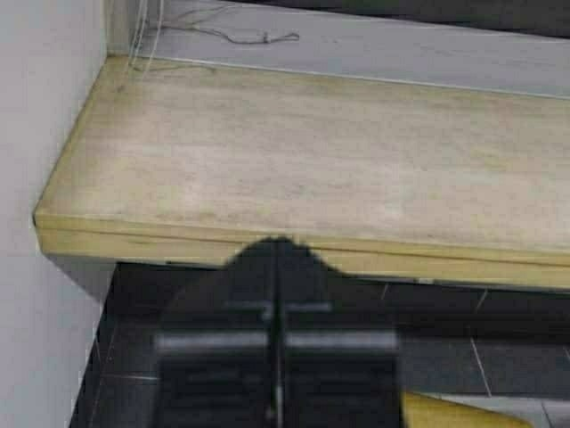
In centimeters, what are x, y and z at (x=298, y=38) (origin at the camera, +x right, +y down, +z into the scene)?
(3.3, -45.5, 139.6)

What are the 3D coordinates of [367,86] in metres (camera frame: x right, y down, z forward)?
(0.180, -0.317, 1.290)

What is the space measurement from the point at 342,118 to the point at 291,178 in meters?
0.237

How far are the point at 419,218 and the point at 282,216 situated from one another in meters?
0.227

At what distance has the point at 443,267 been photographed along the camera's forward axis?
3.202 feet

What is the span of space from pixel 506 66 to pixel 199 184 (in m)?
0.856

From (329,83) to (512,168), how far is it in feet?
1.394

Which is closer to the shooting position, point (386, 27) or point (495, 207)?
point (495, 207)

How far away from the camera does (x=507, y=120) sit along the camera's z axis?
4.058ft

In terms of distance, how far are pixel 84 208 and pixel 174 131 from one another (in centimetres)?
25.9

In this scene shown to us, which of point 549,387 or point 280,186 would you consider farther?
point 549,387

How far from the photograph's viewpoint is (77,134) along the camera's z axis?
104.9 cm

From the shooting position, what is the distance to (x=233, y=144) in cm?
107.9

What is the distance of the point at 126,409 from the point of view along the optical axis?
139.2 cm

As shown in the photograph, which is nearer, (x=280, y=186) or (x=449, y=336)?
(x=280, y=186)

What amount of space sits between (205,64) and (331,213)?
0.527 m

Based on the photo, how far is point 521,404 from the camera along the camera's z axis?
1525mm

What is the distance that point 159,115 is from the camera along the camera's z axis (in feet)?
3.672

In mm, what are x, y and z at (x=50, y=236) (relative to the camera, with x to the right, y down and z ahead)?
(-368, 8, 931)

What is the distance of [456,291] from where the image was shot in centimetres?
157.7

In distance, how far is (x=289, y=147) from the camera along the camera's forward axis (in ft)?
3.577
